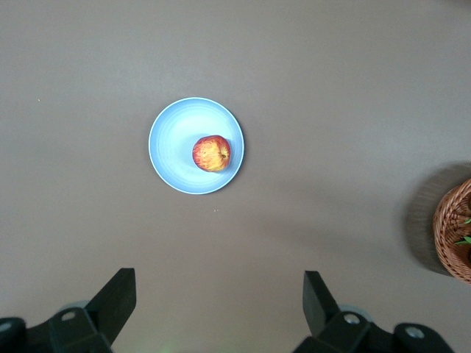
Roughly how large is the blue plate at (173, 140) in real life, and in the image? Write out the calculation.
Real span ≈ 20.1 cm
Edges: (196, 97), (196, 194)
Span in pixels = 194 - 97 = 97 px
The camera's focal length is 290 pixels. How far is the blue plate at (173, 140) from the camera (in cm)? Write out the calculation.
Depth = focal length × real span / span in pixels = 290 × 20.1 / 97 = 60.1 cm
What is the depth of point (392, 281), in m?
0.632
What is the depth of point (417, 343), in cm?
9.1
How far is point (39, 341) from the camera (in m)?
0.098
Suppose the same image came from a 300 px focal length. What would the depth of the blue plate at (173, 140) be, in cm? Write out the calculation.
Depth = focal length × real span / span in pixels = 300 × 20.1 / 97 = 62.2 cm
